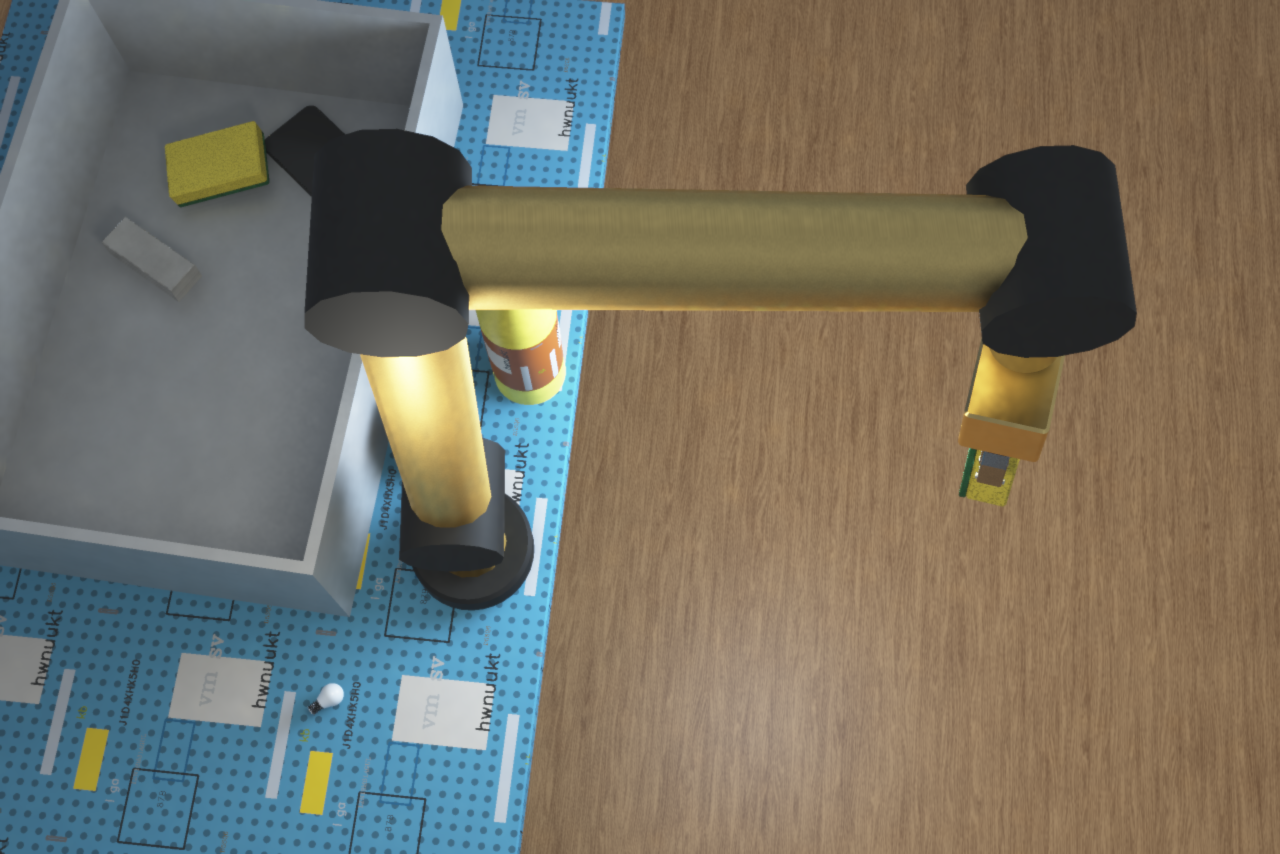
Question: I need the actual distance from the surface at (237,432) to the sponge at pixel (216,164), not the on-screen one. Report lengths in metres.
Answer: 0.30 metres

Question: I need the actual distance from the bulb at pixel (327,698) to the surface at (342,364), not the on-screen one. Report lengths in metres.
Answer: 0.36 metres

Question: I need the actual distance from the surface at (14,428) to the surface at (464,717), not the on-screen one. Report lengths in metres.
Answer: 0.57 metres

